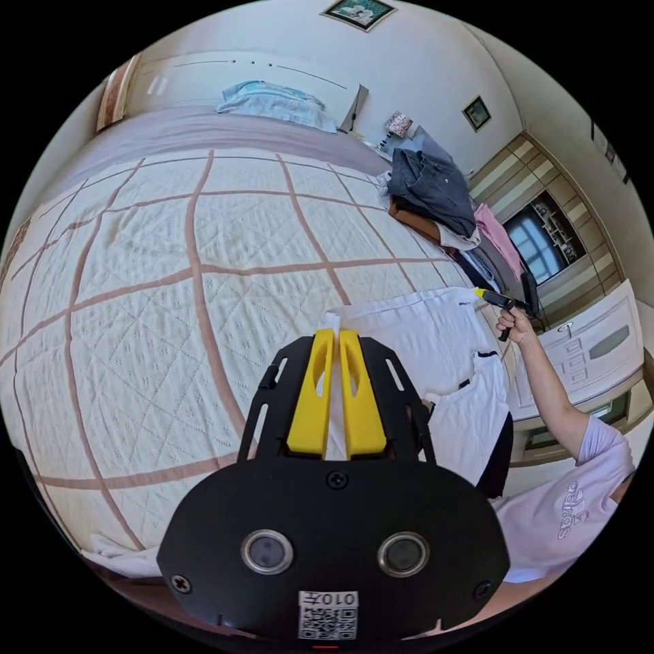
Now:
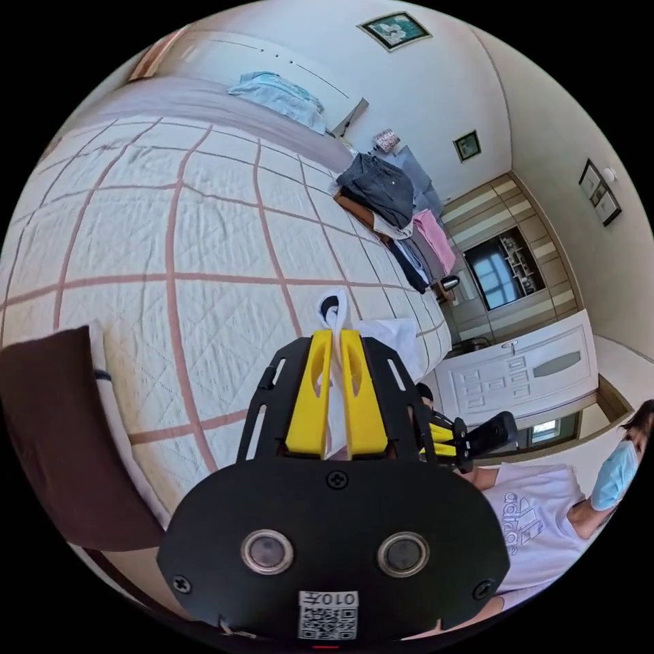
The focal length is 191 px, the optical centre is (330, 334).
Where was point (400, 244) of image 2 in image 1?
[469, 255]
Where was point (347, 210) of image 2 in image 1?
[408, 226]
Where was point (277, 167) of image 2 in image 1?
[317, 189]
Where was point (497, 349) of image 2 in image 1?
[555, 334]
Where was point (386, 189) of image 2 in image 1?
[446, 193]
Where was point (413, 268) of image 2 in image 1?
[484, 280]
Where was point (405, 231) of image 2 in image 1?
[473, 240]
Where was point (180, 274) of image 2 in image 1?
hidden
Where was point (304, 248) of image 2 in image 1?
[397, 314]
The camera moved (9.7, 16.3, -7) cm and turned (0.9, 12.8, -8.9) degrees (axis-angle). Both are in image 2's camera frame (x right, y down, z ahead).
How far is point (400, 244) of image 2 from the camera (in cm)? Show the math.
Same point in image 1: (469, 255)
Lens distortion: too large to triangulate
Depth by eye ~ 69.7 cm
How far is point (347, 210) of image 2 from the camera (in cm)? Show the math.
Same point in image 1: (408, 226)
Lens distortion: too large to triangulate
Depth by eye ~ 60.0 cm
